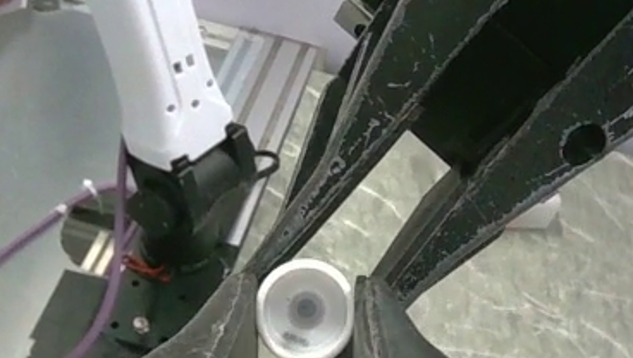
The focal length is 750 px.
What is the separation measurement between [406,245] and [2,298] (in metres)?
0.52

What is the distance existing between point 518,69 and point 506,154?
0.069 feet

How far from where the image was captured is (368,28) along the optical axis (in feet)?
0.63

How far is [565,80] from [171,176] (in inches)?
15.38

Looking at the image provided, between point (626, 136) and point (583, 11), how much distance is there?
0.089 feet

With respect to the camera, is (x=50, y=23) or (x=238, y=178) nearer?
(x=238, y=178)

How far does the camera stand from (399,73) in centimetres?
15.4

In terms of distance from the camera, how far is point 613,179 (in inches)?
30.10

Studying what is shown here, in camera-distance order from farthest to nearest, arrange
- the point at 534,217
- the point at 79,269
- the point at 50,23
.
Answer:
1. the point at 50,23
2. the point at 534,217
3. the point at 79,269

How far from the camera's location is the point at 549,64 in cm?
15.7

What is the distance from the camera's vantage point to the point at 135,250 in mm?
618

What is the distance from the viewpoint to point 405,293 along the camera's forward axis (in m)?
0.16

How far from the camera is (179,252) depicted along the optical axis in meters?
0.59

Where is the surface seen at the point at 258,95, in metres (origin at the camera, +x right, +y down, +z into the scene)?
(-0.059, -0.086, 0.777)

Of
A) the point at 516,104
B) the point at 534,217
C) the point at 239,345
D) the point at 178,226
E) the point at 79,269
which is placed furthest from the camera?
the point at 534,217

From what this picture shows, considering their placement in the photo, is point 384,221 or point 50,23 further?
point 50,23

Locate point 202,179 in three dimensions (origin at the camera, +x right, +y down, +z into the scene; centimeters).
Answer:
(-7.8, 0.1, 51.6)

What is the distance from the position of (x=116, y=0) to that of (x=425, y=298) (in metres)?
0.36

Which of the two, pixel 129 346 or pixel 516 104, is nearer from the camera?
pixel 516 104

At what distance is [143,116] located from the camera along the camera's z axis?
19.37 inches

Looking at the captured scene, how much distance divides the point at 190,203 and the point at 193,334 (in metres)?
0.41

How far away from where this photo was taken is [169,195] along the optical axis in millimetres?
518

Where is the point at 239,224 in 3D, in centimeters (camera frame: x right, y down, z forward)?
(-6.8, 4.1, 66.7)
